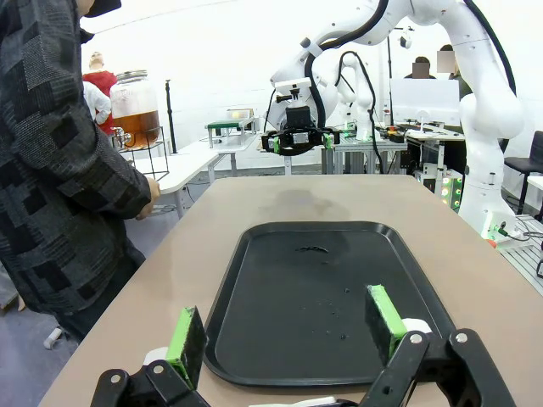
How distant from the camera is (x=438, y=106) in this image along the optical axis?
2.060 metres

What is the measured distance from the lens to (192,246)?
51.4 cm

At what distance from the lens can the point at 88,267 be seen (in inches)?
17.83

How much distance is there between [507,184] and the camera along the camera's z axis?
2.891 meters

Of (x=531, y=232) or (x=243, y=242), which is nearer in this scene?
(x=243, y=242)

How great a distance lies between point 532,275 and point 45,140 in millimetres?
976

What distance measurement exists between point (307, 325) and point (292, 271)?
0.112 m

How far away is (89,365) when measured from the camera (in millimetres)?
260

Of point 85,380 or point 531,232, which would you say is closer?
point 85,380

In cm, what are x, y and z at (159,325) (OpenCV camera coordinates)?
(-13.4, 13.7, 32.9)

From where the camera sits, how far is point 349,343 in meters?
0.290

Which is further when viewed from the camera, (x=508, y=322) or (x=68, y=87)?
(x=68, y=87)

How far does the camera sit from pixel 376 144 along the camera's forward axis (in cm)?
214.9

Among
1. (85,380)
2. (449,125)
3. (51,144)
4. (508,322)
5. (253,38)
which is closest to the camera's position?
(85,380)

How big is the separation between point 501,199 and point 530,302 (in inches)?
19.23

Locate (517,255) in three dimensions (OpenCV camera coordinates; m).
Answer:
(0.646, 0.124, 0.622)

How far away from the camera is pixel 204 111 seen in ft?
11.809

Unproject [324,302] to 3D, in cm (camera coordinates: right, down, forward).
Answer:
(6.3, 11.3, 35.7)

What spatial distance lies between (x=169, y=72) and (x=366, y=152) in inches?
105.26

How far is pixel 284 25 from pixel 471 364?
3.766 meters

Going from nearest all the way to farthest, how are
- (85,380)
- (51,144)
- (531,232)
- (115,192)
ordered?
(85,380), (51,144), (115,192), (531,232)

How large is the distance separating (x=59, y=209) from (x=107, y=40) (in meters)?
4.187

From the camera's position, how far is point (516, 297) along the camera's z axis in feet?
1.014
